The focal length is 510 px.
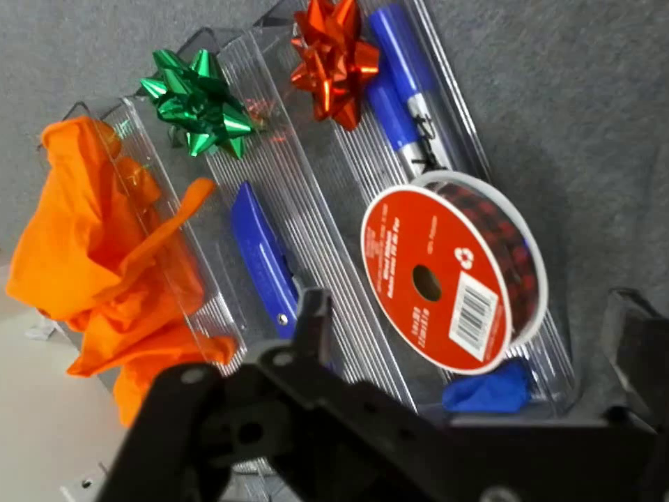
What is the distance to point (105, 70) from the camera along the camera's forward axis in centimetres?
43.9

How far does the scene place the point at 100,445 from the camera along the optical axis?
5.478 ft

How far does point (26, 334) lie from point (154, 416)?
1.880 m

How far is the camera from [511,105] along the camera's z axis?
0.248 m

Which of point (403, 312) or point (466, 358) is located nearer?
point (466, 358)

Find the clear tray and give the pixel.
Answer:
(370,162)

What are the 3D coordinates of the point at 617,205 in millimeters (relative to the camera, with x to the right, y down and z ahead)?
(133, -22, 231)

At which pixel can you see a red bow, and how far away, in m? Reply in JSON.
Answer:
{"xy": [334, 67], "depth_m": 0.262}

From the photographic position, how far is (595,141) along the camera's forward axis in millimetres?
229

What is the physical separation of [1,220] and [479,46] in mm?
626

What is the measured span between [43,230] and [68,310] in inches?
1.84

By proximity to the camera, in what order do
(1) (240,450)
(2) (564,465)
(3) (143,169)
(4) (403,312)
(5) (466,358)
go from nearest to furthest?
1. (2) (564,465)
2. (1) (240,450)
3. (5) (466,358)
4. (4) (403,312)
5. (3) (143,169)

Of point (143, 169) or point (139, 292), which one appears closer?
point (139, 292)

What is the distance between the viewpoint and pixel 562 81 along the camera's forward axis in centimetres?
23.1

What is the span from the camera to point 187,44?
366 millimetres

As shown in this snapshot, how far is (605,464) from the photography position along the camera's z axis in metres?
0.084

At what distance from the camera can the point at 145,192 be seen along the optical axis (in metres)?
0.310

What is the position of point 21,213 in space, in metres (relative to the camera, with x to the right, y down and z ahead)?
(-0.355, -0.043, 0.617)

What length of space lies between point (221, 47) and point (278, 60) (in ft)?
0.104

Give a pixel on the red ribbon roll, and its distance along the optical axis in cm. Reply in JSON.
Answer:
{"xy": [454, 271], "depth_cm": 22.8}
